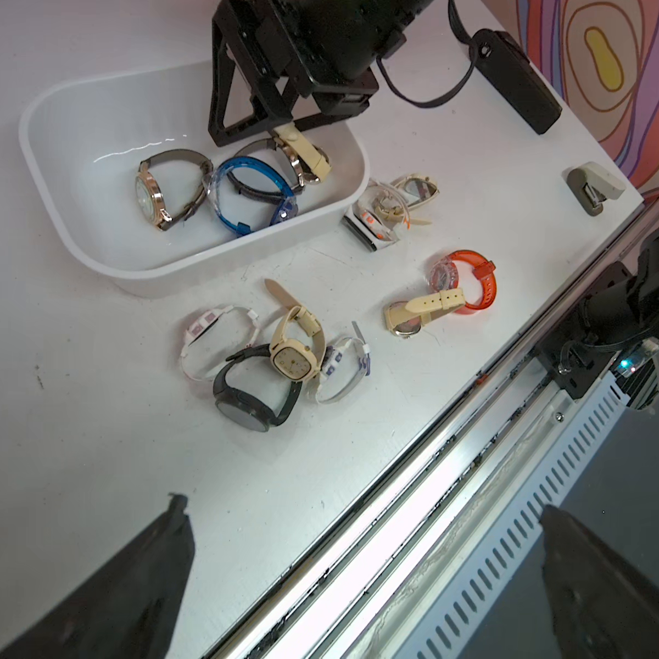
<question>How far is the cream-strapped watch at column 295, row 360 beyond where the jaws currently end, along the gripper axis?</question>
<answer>18.5cm</answer>
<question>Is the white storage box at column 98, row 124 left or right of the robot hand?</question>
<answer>left</answer>
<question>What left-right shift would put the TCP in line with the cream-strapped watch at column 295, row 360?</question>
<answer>left 5.1cm</answer>
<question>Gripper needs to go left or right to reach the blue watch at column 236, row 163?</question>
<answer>left</answer>
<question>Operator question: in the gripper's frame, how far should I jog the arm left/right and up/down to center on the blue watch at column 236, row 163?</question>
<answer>left 11.3cm, up 5.9cm</answer>
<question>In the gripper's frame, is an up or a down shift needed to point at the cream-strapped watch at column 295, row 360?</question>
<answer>down</answer>
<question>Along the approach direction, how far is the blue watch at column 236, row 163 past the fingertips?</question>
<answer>30.0cm</answer>
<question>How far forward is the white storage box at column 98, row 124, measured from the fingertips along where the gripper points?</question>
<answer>28.0cm</answer>
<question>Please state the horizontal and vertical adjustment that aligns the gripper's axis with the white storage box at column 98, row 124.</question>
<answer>left 21.8cm, up 8.8cm</answer>
